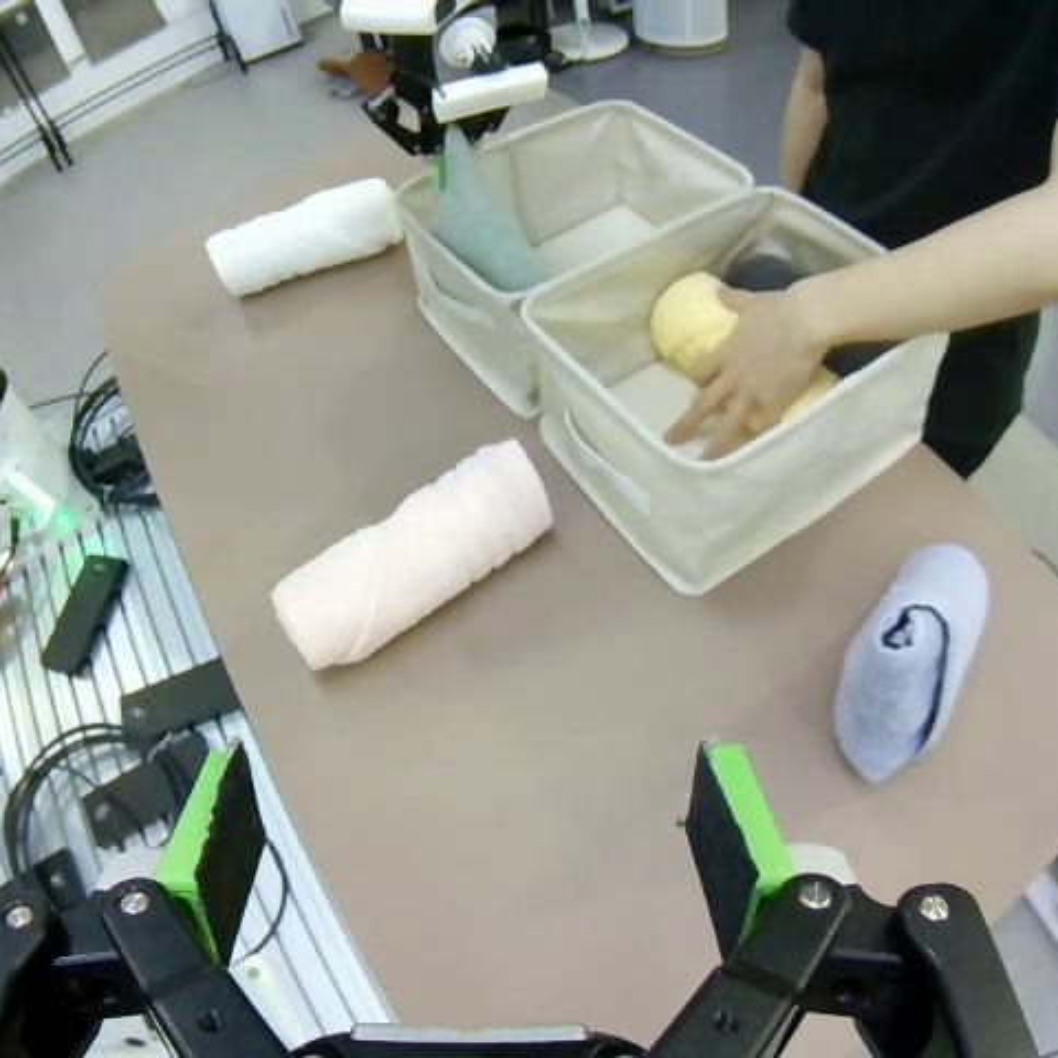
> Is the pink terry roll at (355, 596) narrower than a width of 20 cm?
Yes
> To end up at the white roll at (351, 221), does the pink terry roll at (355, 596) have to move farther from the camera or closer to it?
farther
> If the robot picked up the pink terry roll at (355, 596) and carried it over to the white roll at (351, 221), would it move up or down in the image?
up
